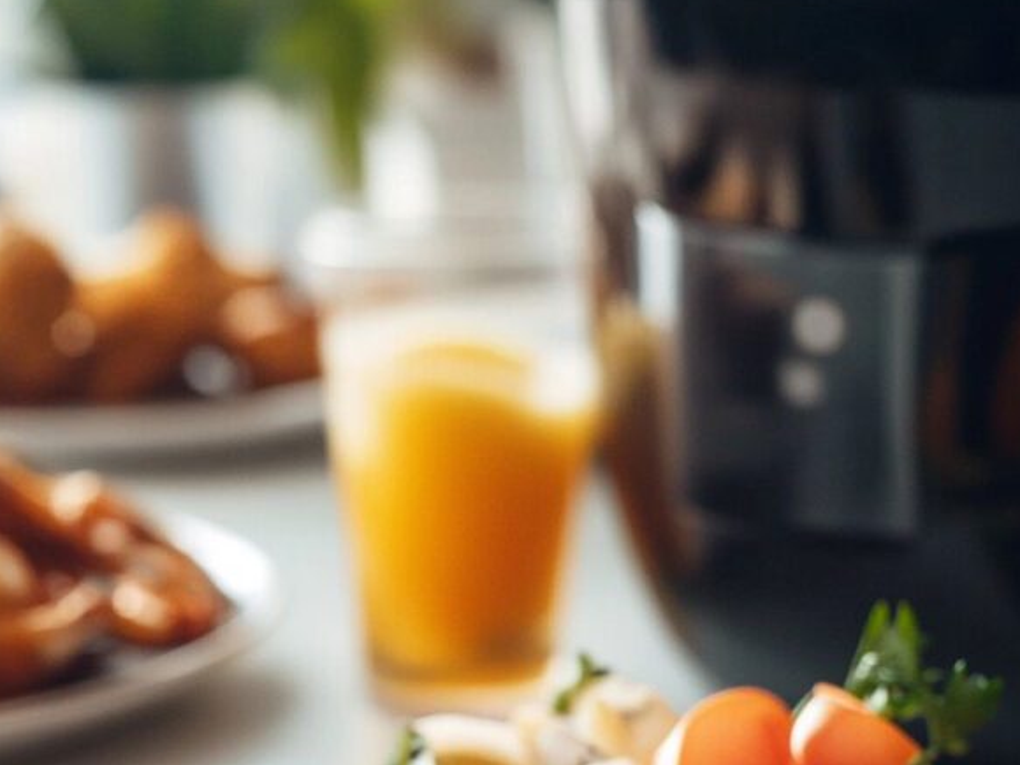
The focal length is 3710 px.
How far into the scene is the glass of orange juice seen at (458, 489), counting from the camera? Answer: I'd estimate 86 centimeters.
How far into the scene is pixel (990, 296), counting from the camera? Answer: I'd estimate 70 centimeters.
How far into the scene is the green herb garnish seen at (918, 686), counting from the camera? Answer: I'd estimate 65 centimeters.
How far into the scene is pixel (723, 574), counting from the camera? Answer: I'd estimate 76 centimeters.
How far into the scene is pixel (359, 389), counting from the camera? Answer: I'd estimate 86 centimeters.
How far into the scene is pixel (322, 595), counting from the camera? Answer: I'd estimate 97 centimeters.
